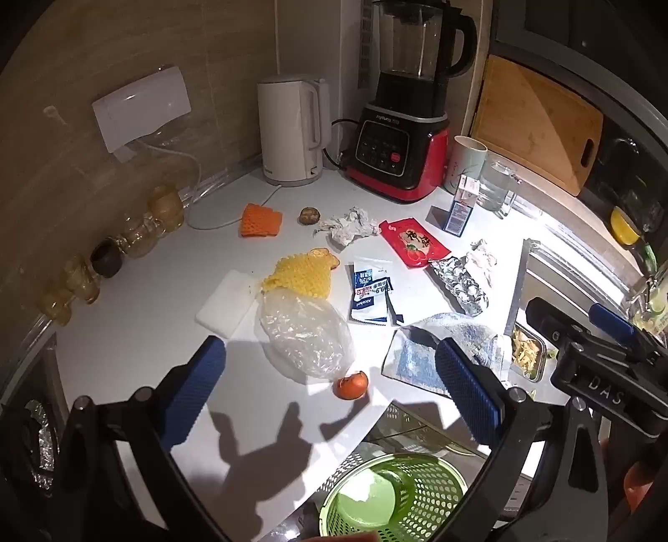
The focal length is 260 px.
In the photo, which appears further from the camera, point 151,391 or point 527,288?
point 527,288

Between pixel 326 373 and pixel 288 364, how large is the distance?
0.060 metres

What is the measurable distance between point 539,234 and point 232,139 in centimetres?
81.5

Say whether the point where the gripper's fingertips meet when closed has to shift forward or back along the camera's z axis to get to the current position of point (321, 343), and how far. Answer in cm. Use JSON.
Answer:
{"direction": "forward", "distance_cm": 16.7}

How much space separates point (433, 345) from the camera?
320 mm

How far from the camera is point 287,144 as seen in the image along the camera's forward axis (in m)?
0.498

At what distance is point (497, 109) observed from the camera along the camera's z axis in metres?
0.501

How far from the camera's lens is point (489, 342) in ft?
0.926

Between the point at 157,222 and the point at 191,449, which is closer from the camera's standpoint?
the point at 191,449

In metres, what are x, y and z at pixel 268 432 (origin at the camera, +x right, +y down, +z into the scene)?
(-0.071, 0.189, 0.251)

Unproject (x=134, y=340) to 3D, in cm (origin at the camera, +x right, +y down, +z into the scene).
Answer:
(-31.4, 11.2, 31.4)

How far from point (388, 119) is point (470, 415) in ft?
1.699

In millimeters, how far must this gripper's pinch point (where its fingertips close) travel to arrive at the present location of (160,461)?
101

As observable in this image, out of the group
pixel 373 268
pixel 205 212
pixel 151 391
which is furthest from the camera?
pixel 205 212

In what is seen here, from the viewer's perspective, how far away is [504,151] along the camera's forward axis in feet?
1.838

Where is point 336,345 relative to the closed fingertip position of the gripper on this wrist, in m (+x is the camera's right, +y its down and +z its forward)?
(0.009, 0.052, 0.161)

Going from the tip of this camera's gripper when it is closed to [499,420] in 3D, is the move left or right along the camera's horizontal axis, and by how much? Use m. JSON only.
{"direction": "right", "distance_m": 0.054}

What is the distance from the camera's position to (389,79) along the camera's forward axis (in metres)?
0.397

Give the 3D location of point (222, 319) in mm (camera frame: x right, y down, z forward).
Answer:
(-154, 69, 342)

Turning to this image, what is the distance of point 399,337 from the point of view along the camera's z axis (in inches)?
13.01

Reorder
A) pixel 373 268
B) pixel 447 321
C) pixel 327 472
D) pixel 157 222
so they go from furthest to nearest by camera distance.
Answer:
pixel 157 222
pixel 373 268
pixel 447 321
pixel 327 472

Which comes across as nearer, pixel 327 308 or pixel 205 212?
pixel 327 308

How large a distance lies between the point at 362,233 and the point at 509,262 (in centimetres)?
31.0

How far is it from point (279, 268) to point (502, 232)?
1.592ft

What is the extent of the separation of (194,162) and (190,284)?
0.307 meters

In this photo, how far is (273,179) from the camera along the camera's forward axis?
22.56 inches

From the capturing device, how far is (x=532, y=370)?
1.563ft
